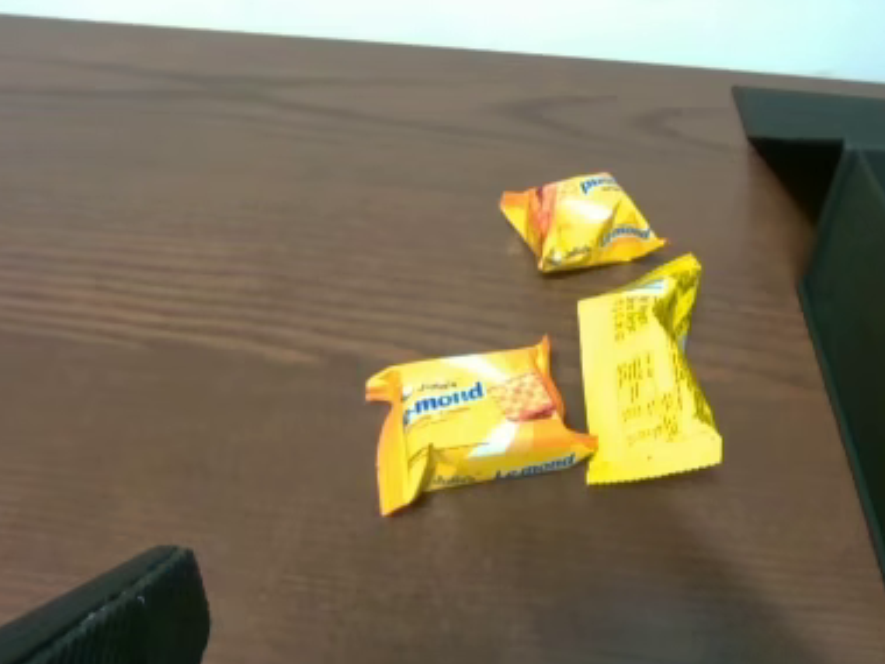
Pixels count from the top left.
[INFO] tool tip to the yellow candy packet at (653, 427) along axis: 16.3 cm
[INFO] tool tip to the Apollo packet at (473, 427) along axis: 15.9 cm
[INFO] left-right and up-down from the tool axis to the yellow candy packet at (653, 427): right: 3.9 cm, down: 8.5 cm
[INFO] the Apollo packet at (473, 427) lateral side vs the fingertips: left
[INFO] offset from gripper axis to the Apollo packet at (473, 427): left: 2.6 cm, down: 8.3 cm
